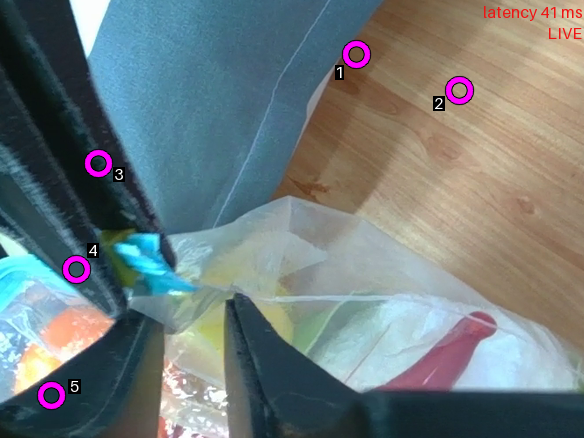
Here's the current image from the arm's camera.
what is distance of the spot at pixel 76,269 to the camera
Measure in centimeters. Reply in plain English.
From the lens, the spot at pixel 76,269 is about 10.6cm away.
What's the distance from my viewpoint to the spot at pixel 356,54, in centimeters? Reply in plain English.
The spot at pixel 356,54 is at a depth of 34.8cm.
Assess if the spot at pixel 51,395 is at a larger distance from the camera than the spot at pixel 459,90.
No
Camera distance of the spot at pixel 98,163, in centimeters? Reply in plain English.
The spot at pixel 98,163 has a depth from the camera of 10.0cm.
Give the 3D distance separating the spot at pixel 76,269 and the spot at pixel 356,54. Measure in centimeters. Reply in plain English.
The 3D distance between the spot at pixel 76,269 and the spot at pixel 356,54 comes to 27.5cm.
